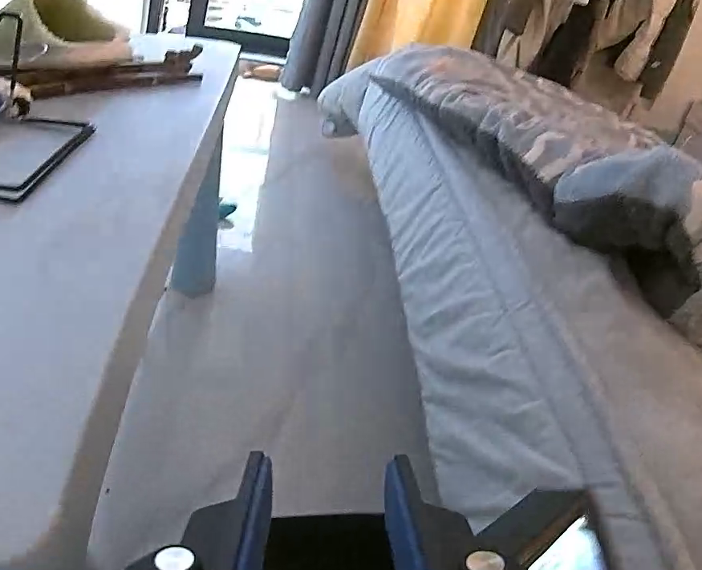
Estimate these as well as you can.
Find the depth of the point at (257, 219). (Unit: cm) approximately 113.5 cm
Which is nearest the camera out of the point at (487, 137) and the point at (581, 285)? the point at (581, 285)
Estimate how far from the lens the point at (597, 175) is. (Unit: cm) approximately 42.2 cm
